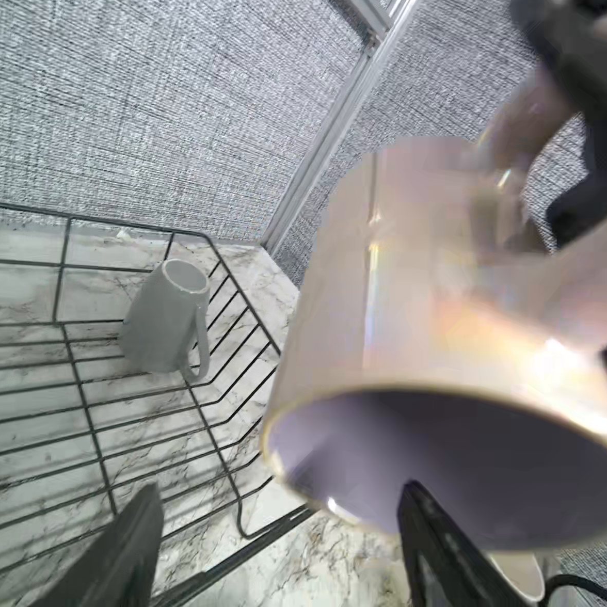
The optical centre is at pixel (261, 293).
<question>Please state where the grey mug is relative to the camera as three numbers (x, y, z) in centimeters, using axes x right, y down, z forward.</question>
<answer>(-11.4, 1.4, 35.1)</answer>
